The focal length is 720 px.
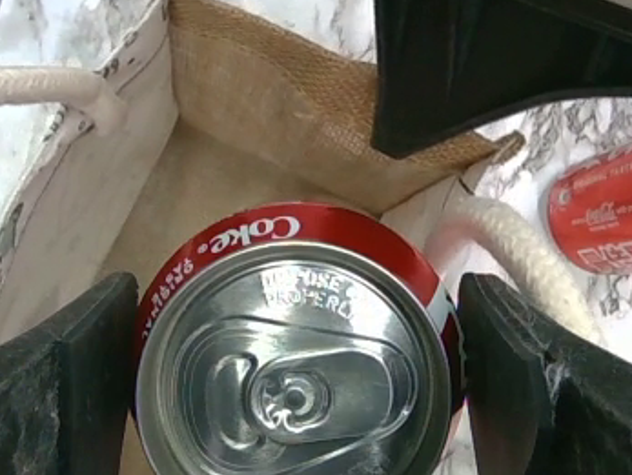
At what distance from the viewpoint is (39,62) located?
360mm

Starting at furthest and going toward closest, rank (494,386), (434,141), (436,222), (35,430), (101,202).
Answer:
1. (101,202)
2. (436,222)
3. (434,141)
4. (494,386)
5. (35,430)

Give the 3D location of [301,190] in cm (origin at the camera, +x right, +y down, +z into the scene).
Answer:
(-0.7, -2.4, 36.5)

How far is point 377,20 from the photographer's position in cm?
20.2

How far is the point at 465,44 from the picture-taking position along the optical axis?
0.195 meters

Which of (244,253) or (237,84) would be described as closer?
(244,253)

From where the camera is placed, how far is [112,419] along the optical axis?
0.406 feet

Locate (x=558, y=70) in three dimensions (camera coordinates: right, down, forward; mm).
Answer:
(63, -43, 181)

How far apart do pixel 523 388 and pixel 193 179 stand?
283 mm

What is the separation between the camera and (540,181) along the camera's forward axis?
39.8cm

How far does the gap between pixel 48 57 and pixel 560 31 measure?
0.898ft

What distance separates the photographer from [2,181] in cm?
35.1

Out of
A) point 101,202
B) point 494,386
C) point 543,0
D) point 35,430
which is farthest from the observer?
point 101,202

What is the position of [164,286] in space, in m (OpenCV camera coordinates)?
(-0.026, 0.008, 0.125)

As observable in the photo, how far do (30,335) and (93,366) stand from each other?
0.035 feet

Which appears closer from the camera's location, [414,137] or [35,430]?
[35,430]

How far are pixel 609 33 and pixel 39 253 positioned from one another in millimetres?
206

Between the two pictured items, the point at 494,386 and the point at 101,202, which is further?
the point at 101,202

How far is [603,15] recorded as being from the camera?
15.1 centimetres

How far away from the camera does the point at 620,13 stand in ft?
0.487

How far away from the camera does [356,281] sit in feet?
0.397

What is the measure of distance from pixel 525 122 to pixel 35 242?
269 millimetres

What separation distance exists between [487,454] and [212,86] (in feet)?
0.634
